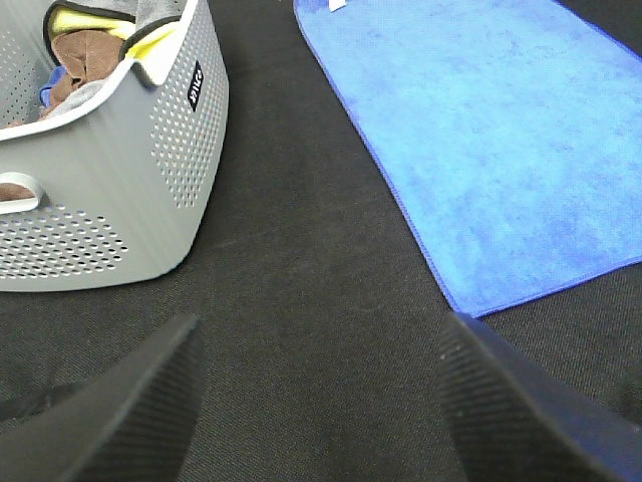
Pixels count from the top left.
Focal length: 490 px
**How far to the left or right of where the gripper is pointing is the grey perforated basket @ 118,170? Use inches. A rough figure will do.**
Left 5 in.

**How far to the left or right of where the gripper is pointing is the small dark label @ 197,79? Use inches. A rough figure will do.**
Left 4 in.

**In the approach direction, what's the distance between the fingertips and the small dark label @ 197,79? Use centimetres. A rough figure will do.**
40 cm.

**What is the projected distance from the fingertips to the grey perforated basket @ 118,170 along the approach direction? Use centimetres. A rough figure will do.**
24 cm.

